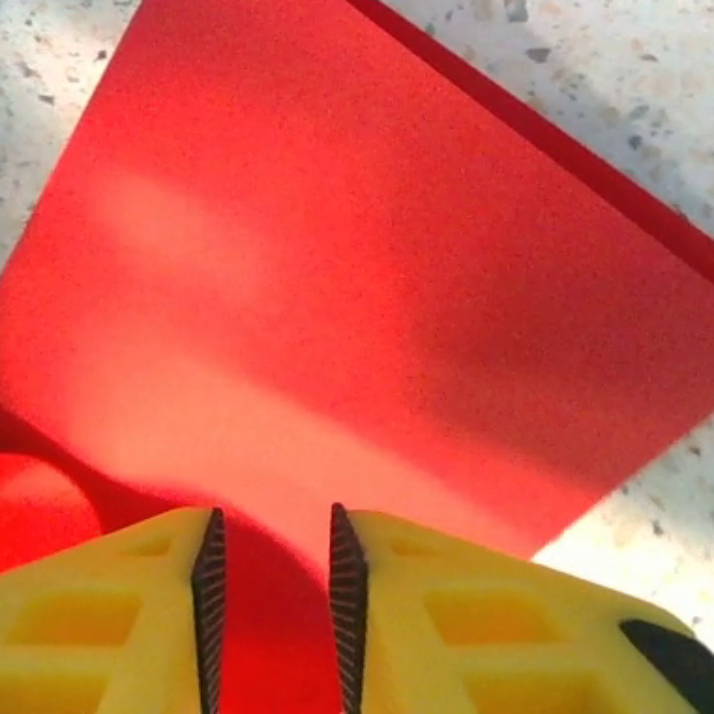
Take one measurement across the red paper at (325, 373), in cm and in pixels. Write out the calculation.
Real size ≈ 10.4 cm
Edges: (52, 178), (551, 534)
Size in pixels = √((551 - 52)² + (534 - 178)²) = 613 px
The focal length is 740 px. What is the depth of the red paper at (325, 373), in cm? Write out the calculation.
Depth = focal length · real size / size in pixels = 740 · 10.4 / 613 = 12.6 cm
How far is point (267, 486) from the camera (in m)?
0.13
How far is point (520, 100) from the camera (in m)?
0.11
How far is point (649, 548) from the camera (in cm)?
10.9
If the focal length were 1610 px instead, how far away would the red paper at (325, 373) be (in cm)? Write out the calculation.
Depth = focal length · real size / size in pixels = 1610 · 10.4 / 613 = 27.3 cm
